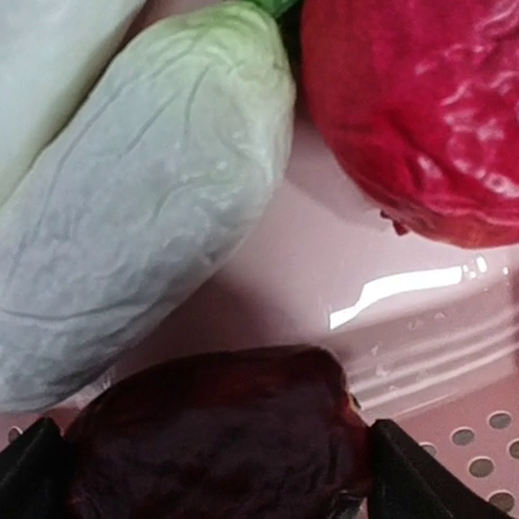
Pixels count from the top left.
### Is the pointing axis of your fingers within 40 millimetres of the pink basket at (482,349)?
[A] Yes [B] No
B

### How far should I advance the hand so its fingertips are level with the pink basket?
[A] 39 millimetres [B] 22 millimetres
A

